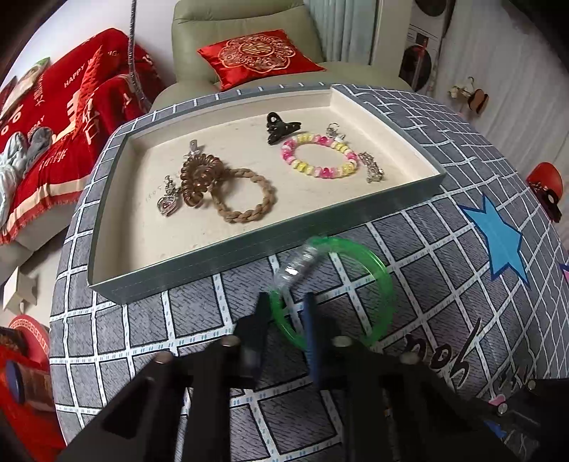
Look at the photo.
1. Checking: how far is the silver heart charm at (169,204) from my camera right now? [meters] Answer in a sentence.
The distance between the lens and the silver heart charm at (169,204) is 0.162 m.
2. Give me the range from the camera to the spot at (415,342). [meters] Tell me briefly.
The spot at (415,342) is at a depth of 0.114 m.
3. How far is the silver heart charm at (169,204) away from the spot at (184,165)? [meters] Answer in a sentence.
The actual distance between the silver heart charm at (169,204) and the spot at (184,165) is close to 0.039 m.
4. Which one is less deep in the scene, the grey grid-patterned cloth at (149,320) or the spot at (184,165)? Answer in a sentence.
Looking at the grey grid-patterned cloth at (149,320) and the spot at (184,165), what sits nearer the lens is the grey grid-patterned cloth at (149,320).
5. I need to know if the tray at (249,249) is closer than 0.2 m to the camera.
Yes.
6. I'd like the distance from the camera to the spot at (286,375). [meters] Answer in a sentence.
Looking through the camera, the spot at (286,375) is about 0.107 m away.
